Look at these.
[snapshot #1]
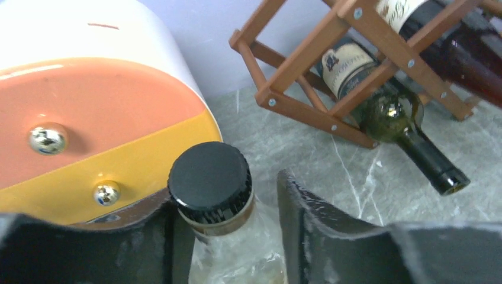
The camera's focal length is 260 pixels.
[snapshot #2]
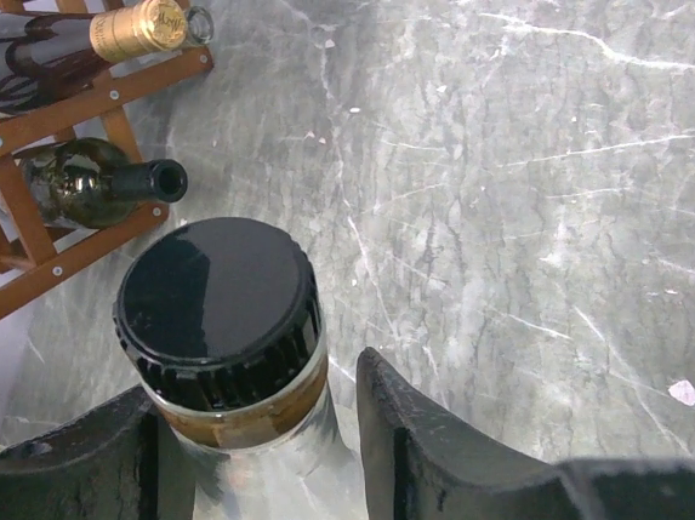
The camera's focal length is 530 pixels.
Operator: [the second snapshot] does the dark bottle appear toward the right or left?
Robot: left
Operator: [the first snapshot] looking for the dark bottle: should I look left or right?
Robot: right
